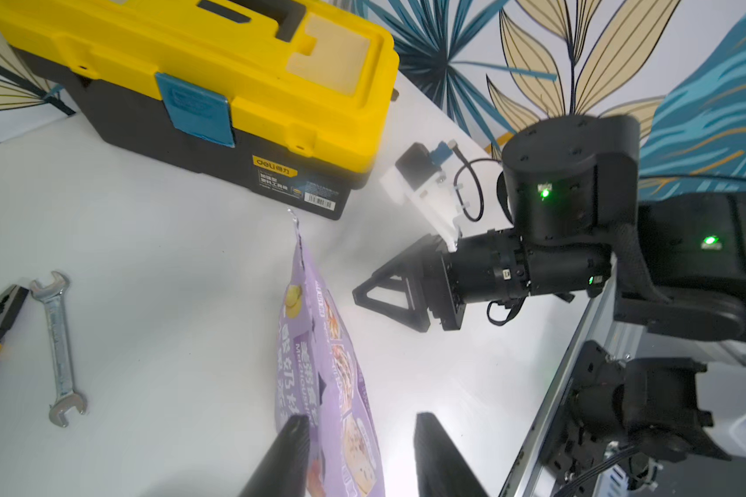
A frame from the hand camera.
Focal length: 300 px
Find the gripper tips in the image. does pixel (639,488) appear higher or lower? lower
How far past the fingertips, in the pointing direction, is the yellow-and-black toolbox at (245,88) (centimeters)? 24.3 centimeters
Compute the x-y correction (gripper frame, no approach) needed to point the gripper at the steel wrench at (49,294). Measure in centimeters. left 32.9 centimeters / down 8.5 centimeters
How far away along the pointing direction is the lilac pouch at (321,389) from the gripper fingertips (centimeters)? 5.5 centimeters
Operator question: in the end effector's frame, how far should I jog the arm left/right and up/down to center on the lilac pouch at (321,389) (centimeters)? left 2.2 centimeters / down 5.0 centimeters
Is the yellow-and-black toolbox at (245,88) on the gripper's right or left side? left
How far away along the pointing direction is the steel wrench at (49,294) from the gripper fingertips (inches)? 7.8 inches
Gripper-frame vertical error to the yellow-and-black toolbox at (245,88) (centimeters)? up 9.6 centimeters
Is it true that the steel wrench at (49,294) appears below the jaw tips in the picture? no
